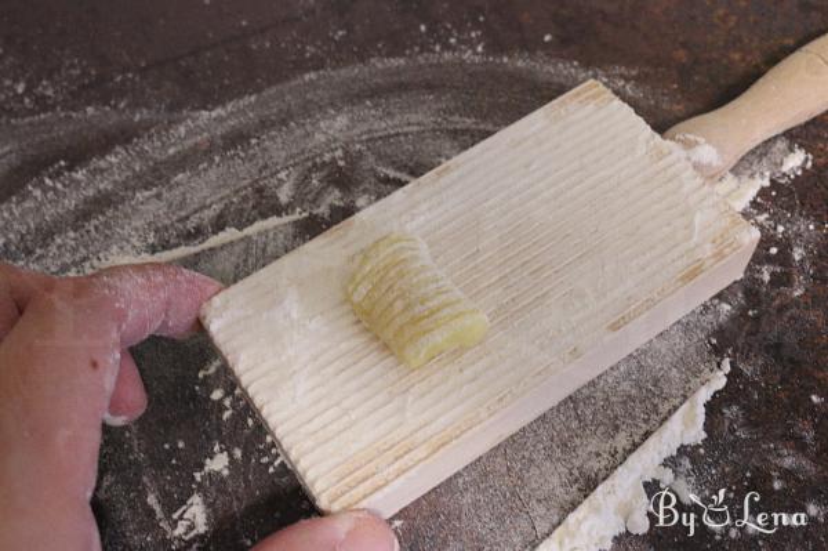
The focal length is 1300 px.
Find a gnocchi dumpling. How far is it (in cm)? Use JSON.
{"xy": [411, 301], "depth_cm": 28.9}
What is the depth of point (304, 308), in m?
0.30
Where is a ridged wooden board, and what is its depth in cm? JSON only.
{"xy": [520, 260], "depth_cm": 30.6}
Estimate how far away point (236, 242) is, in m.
0.35
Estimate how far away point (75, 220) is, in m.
0.36
